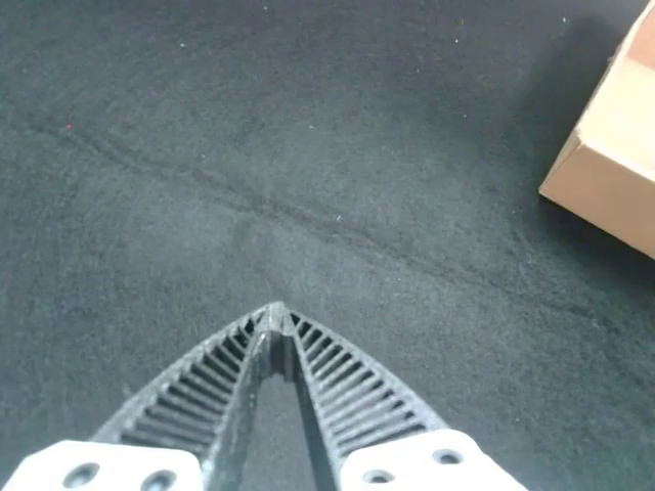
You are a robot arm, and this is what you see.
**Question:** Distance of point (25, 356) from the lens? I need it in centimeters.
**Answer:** 16.6 centimeters

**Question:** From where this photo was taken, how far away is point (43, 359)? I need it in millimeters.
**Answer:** 166 millimeters

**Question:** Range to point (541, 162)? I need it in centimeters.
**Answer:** 24.9 centimeters

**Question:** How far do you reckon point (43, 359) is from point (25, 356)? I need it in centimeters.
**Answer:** 0.7 centimeters

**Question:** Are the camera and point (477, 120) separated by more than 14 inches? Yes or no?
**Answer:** no

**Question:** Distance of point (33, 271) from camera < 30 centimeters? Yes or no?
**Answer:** yes

